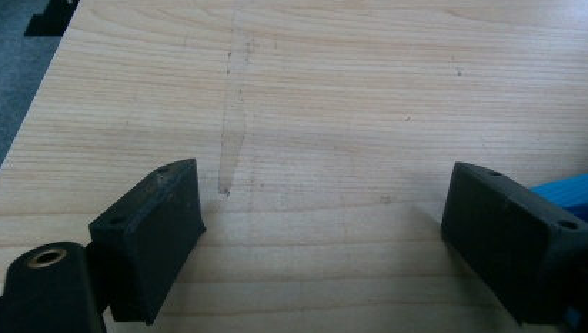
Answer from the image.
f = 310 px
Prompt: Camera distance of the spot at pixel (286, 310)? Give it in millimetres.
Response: 90

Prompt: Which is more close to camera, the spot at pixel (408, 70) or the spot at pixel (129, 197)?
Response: spot at pixel (129, 197)

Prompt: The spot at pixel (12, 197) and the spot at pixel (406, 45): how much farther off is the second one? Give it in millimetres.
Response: 36

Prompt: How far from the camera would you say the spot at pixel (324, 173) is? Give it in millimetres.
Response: 110

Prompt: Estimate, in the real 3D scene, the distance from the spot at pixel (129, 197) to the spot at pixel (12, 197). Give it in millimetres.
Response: 71

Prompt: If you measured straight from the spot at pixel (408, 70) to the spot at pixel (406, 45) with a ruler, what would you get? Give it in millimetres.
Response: 16

